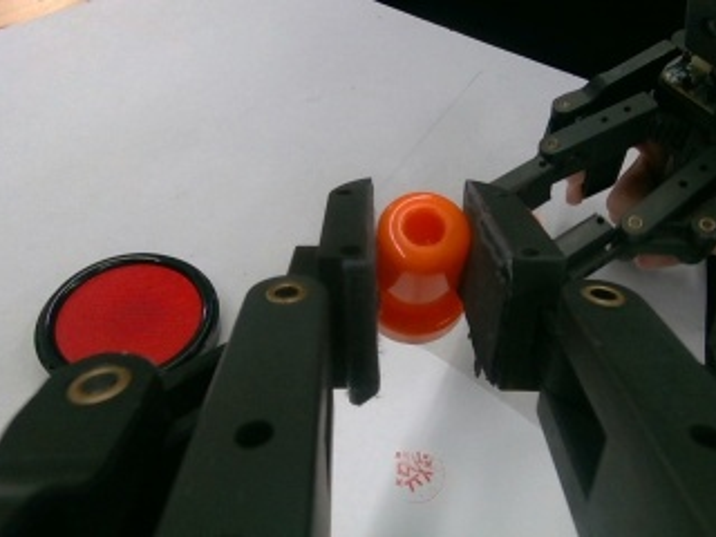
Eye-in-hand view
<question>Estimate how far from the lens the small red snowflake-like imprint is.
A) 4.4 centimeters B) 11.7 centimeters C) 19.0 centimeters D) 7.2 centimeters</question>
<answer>C) 19.0 centimeters</answer>
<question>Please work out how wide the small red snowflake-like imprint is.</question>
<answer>1.8 centimeters</answer>
